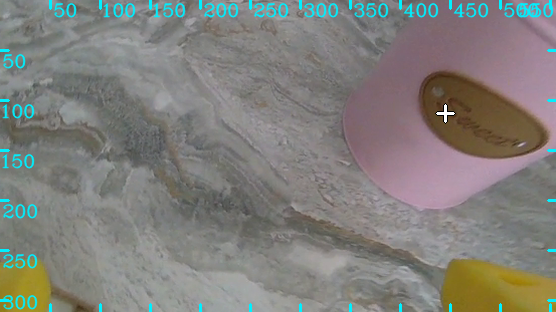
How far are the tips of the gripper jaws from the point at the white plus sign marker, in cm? 14.4
